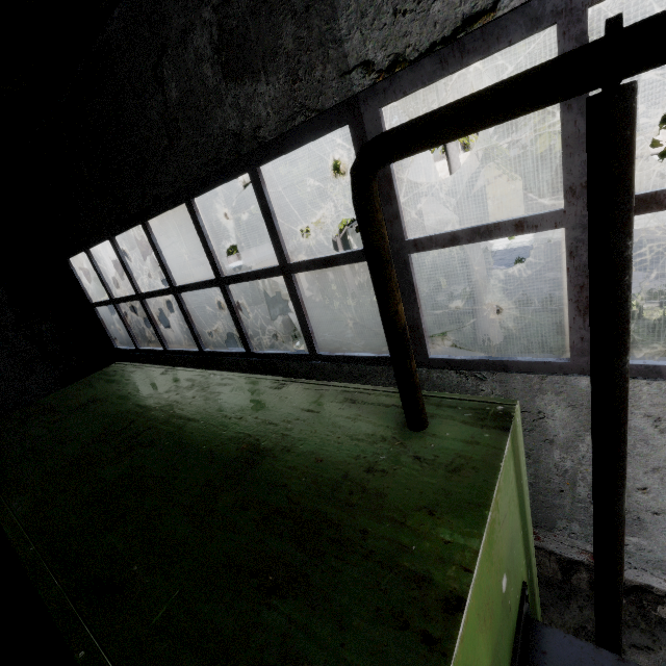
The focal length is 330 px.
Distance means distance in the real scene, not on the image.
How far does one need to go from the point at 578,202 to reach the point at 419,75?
4.63ft

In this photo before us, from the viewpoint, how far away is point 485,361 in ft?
10.0

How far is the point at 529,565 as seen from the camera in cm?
221

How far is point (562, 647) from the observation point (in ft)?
5.69

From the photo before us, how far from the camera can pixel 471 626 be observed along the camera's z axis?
1.16 metres

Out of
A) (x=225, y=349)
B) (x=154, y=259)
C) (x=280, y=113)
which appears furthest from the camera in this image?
(x=154, y=259)

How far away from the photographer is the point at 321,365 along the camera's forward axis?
4.26 metres

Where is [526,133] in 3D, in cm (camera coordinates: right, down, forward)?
(347, -358, 598)

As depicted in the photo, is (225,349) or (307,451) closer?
(307,451)

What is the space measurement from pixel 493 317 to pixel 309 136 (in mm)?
7446

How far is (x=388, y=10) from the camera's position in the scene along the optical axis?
229 cm

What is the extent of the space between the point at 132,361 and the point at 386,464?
789 centimetres

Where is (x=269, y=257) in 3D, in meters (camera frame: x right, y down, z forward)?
(-2.62, -3.09, 13.62)

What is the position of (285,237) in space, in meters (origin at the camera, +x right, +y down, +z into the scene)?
(-0.55, -1.10, 3.85)

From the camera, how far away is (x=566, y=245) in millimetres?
2342

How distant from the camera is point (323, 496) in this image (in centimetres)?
173

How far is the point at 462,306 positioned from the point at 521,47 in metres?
6.94

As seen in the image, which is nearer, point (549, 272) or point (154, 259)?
point (549, 272)

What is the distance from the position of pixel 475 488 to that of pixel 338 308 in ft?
46.6

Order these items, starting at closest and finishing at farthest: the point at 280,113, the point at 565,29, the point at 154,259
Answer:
the point at 565,29 < the point at 280,113 < the point at 154,259

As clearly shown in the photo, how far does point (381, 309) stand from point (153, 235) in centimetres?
485

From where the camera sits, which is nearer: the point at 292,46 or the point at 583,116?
the point at 583,116

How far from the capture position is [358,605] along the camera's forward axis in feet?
3.99
